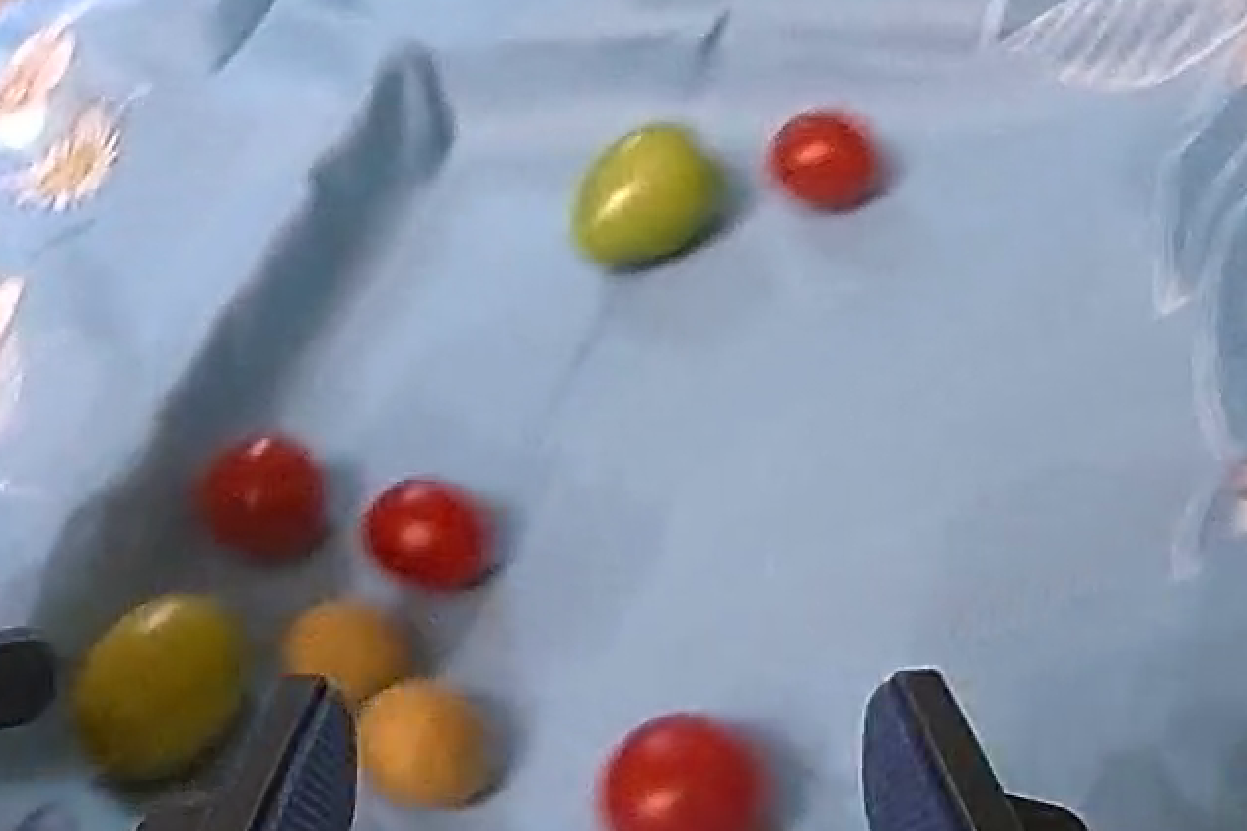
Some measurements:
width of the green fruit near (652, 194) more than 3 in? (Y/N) N
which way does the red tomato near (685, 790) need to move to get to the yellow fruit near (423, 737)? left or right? left
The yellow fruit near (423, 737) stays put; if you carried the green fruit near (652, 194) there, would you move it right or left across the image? left
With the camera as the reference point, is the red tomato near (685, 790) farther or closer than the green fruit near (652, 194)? closer
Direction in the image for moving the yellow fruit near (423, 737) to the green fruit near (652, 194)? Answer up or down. up
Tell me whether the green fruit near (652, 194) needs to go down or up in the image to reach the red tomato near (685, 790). down
